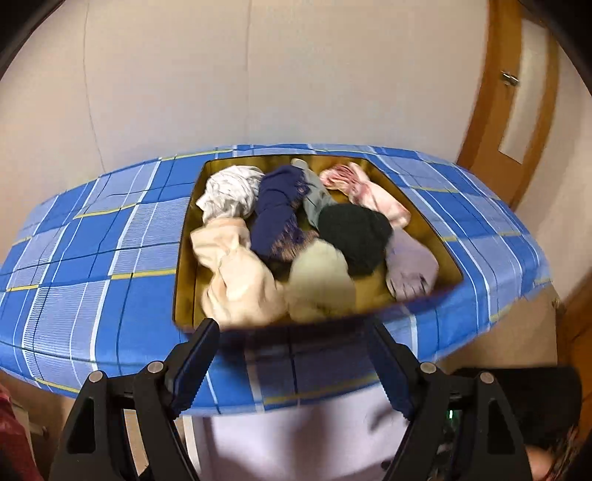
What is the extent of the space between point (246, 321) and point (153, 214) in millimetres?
260

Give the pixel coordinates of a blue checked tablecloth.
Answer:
[93,259]

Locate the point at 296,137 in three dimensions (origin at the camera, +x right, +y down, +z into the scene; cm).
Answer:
(0.9, -29.1, 49.9)

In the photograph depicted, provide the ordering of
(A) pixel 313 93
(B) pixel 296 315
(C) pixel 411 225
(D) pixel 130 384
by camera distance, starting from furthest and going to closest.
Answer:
(A) pixel 313 93, (C) pixel 411 225, (B) pixel 296 315, (D) pixel 130 384

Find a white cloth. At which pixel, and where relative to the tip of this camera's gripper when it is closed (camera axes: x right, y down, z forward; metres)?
(229,192), offset (-0.073, -0.109, 0.121)

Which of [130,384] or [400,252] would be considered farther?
[400,252]

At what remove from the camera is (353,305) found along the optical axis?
7.51 inches

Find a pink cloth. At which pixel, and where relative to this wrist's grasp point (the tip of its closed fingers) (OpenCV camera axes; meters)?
(370, 192), offset (0.104, -0.120, 0.152)

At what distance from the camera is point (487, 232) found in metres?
0.340

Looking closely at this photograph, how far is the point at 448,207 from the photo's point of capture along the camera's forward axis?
0.376 metres

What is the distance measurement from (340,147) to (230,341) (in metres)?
0.519

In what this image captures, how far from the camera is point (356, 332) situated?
7.71 inches

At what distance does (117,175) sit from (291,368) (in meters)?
0.565

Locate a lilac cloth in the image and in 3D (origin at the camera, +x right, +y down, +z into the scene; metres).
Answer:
(411,266), at (0.126, 0.011, 0.218)

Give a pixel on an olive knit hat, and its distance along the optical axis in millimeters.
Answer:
(320, 285), 189 millimeters

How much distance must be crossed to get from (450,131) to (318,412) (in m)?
0.874

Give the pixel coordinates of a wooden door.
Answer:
(518, 93)

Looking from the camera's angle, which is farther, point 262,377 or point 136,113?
point 136,113

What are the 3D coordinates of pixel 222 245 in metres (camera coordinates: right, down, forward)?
(-0.069, -0.011, 0.217)

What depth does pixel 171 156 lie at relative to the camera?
0.444 metres

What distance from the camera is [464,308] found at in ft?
0.779

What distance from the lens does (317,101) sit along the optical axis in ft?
1.443

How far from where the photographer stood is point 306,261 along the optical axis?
0.204 metres
